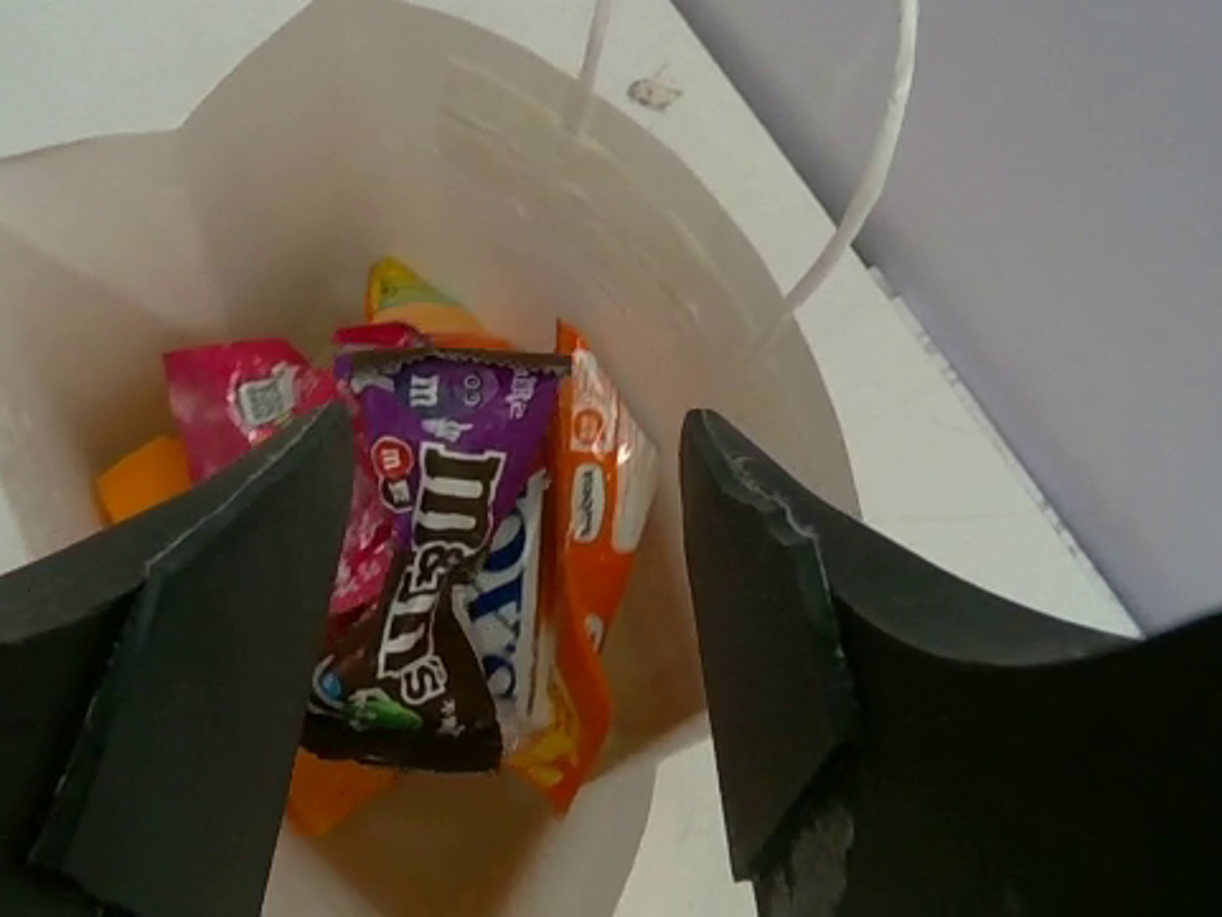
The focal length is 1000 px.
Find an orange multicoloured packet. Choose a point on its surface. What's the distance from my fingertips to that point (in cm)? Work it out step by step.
Where the fingertips would meet: at (515, 433), depth: about 14.9 cm
Orange multicoloured packet: at (603, 458), depth: about 27.5 cm
Ahead = object depth - fingertip depth = 27.5 - 14.9 = 12.6 cm
Right of the fingertips: about 1.9 cm
Down from the fingertips: about 2.1 cm
Total distance = sqrt(ahead^2 + right^2 + down^2) = sqrt(12.6^2 + 1.9^2 + 2.1^2) = 12.9 cm
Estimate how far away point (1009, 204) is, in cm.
46.8
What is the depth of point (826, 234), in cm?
56.4
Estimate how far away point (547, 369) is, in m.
0.27
